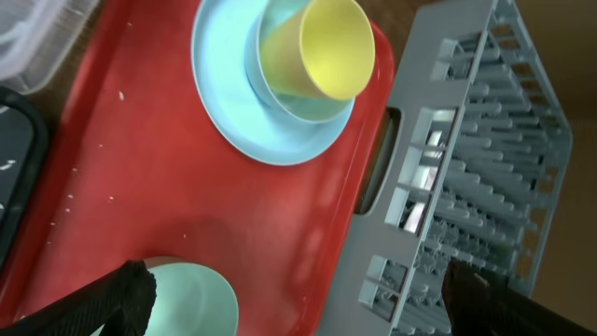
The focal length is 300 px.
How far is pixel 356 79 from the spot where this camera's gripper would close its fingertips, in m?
0.193

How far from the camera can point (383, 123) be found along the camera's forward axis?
40.2 centimetres

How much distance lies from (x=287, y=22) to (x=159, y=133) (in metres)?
0.133

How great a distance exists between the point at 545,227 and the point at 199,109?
0.691 m

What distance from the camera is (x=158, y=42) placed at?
0.238 meters

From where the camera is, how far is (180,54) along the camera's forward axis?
24.9 cm

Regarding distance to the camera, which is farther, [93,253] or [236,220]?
[236,220]

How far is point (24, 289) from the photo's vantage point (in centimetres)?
20.5

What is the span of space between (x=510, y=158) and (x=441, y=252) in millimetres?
266

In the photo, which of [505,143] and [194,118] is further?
[505,143]

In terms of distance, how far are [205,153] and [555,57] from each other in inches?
28.43

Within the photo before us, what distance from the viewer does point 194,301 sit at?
0.269 meters

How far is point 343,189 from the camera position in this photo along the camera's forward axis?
0.382 metres

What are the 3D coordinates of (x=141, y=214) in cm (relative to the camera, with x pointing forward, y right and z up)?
(24.3, -12.8, -3.7)

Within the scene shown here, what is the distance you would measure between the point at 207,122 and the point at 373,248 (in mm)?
236

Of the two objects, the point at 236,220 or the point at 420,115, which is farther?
the point at 420,115

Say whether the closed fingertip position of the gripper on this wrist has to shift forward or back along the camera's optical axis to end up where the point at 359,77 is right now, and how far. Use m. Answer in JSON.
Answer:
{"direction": "forward", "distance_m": 0.154}

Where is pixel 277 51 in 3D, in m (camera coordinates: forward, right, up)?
(0.233, -0.017, 0.090)

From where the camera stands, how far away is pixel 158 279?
25.0 centimetres

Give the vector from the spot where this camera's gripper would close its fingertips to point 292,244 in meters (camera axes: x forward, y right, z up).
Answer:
(0.247, -0.007, -0.051)

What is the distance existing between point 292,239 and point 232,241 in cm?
7.3

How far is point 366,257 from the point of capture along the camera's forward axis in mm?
364

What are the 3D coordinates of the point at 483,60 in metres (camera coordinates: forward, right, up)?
(0.495, 0.304, 0.179)

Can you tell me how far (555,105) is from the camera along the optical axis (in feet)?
1.793

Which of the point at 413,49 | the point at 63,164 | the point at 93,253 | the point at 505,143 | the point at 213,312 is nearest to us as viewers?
the point at 63,164

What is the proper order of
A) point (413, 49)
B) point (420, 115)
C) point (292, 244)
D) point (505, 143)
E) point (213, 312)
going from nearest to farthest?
point (213, 312)
point (292, 244)
point (420, 115)
point (413, 49)
point (505, 143)

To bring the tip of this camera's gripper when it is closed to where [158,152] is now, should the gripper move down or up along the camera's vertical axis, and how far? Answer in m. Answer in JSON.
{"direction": "up", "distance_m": 0.047}
